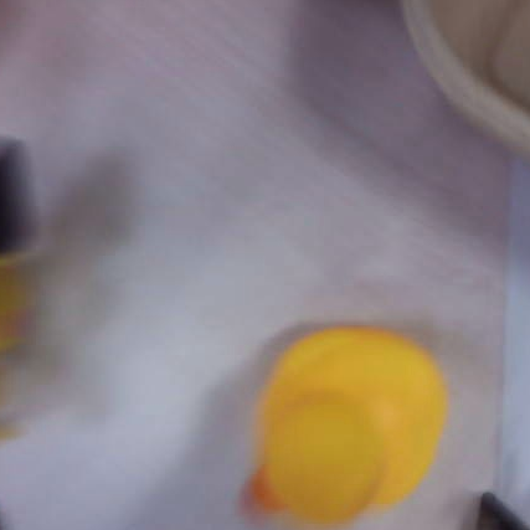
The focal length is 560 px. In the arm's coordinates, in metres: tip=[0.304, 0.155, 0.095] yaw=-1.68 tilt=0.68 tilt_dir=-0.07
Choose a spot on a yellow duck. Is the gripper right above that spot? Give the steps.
Yellow duck: at (354, 397)
Where the gripper would land: (256, 468)
Error right in the image: about 0.021 m
Error up in the image: about 0.015 m
Image right, in the arm's axes = (cos(yaw), sin(yaw)) = (cos(-1.68), sin(-1.68)) = (-0.109, -0.994)
Image up, in the arm's axes = (-sin(yaw), cos(yaw)) = (0.994, -0.109)
Move = error right * image right + error up * image up = 0.021 * (-0.109, -0.994) + 0.015 * (0.994, -0.109) = (0.013, -0.023) m
Target = tip + move = (0.304, 0.155) + (0.013, -0.023) = (0.317, 0.132) m
Distance to move = sqrt(0.013^2 + (-0.023)^2) = 0.026 m
Lined up (within 0.02 m)? 0.026 >= 0.02, so no
